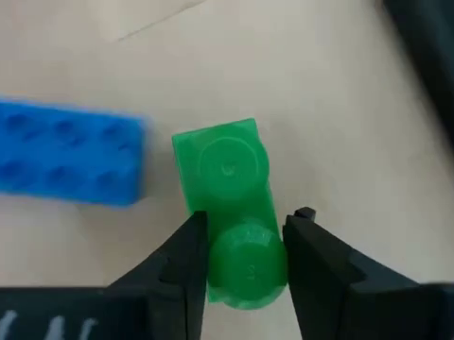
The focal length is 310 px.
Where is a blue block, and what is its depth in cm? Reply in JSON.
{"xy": [37, 150], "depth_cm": 9.7}
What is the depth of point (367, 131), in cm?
12.6
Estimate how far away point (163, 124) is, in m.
0.120
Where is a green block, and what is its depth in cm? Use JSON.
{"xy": [220, 151], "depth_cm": 9.3}
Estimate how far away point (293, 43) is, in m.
0.122
